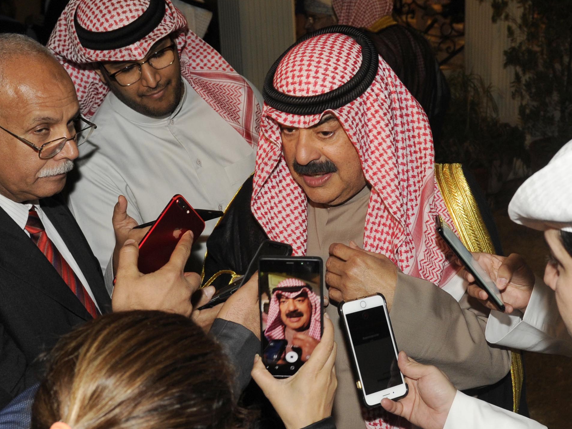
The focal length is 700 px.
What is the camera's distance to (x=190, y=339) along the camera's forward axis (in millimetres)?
1211

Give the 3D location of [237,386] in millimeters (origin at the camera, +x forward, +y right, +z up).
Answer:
(1617, -112, -402)

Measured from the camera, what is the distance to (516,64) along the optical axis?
712 cm

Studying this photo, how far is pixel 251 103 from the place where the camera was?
3.62 m

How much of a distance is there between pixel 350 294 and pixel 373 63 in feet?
2.54

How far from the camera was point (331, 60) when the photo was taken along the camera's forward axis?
7.63 ft

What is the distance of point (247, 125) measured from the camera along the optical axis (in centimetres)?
357

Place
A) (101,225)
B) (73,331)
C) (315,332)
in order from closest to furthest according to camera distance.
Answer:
(73,331), (315,332), (101,225)

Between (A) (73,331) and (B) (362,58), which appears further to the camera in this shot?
(B) (362,58)

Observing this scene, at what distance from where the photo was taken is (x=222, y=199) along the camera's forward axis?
11.1 feet

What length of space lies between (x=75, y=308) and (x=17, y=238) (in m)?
0.31

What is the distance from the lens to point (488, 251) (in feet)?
7.82

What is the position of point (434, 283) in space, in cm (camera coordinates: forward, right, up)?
(233, 48, -23)

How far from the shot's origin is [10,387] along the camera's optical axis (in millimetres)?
2057

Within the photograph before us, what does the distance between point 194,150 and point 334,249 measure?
141 cm

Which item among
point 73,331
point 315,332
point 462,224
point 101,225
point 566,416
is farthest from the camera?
point 566,416

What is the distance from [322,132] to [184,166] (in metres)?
1.18

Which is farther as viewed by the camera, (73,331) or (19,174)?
(19,174)

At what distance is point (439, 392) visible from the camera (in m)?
1.97

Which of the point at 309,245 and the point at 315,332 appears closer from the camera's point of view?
the point at 315,332

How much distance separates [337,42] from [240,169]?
1.18 m

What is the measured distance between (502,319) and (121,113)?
2.00 metres

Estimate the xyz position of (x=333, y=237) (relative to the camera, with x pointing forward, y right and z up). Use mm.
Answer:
(2505, 166, -84)
